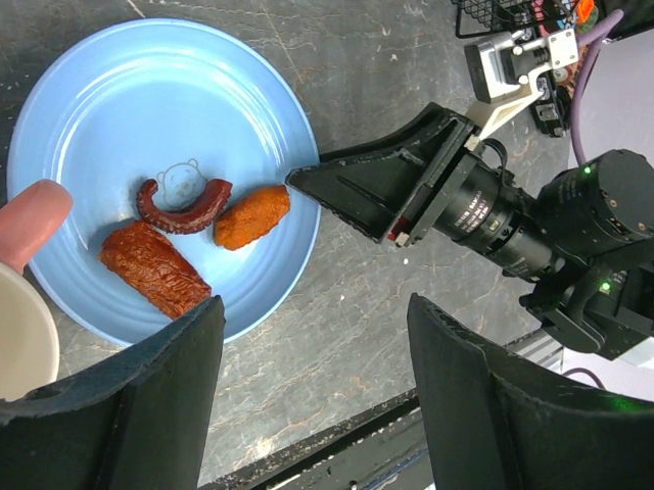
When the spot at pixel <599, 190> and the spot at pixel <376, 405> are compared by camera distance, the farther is the spot at pixel <376, 405>.
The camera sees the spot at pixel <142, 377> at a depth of 79 mm.
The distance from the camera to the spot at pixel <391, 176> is 302 mm.
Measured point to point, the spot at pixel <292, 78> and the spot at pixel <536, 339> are 640 mm apart.
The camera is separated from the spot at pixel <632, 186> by 264 mm.
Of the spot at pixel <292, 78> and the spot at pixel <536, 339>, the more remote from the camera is the spot at pixel <536, 339>.
